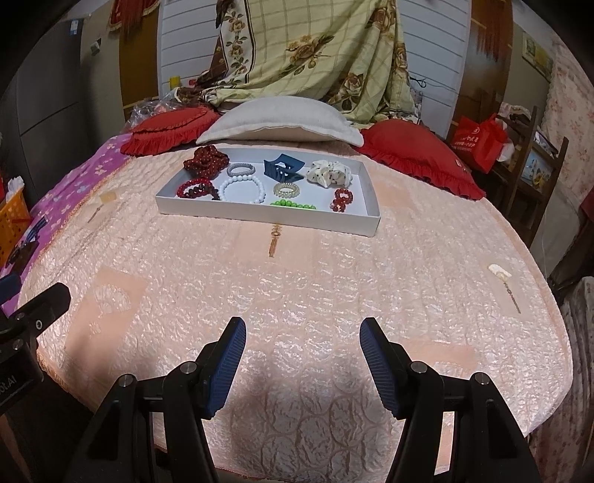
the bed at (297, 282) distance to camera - 244 mm
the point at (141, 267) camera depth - 237 mm
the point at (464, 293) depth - 248 mm
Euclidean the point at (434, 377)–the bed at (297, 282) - 188 mm
